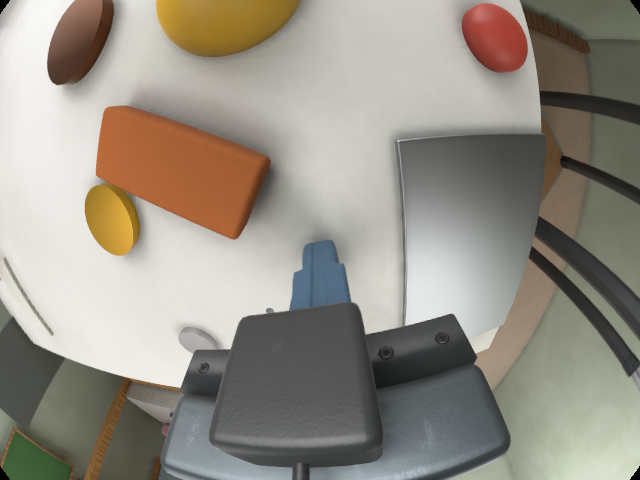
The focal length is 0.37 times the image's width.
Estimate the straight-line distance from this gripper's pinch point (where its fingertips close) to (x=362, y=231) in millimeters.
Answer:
33

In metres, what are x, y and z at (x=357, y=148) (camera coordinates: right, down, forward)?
(0.022, -0.054, 0.131)

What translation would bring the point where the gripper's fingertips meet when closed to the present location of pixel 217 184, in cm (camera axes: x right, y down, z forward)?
(-5.6, -4.2, -4.3)

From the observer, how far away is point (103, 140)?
3.73 inches

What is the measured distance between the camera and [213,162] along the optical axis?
0.357 ft

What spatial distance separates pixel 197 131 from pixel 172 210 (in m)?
0.05

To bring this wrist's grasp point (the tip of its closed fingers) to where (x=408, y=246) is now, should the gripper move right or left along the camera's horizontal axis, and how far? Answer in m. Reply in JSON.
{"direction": "right", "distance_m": 0.060}

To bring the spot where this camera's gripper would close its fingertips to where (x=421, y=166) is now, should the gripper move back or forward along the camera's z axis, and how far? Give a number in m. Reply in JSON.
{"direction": "back", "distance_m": 0.027}

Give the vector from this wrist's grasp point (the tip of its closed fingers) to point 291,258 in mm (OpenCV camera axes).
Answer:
(-22, 1, 9)

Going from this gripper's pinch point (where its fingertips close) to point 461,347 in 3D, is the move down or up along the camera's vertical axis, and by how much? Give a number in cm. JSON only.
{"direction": "down", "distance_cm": 1.9}

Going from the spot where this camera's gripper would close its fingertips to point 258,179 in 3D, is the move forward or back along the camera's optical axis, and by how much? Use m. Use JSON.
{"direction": "back", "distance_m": 0.042}

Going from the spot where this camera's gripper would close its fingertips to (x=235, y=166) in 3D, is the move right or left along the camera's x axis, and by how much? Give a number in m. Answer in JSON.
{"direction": "left", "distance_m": 0.045}

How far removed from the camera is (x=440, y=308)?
0.622ft

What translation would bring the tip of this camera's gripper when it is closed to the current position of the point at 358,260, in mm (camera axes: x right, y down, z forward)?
(26, 2, 11)

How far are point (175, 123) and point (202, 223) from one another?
0.207 ft

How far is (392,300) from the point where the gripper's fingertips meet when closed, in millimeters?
78

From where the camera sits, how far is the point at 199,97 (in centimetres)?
11.2

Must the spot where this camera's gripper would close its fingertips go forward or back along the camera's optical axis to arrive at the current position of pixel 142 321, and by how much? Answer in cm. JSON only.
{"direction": "forward", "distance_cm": 4.9}

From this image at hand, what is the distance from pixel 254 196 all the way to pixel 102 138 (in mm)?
114

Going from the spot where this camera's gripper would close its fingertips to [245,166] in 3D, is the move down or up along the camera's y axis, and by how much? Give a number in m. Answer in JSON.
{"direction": "up", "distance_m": 0.050}
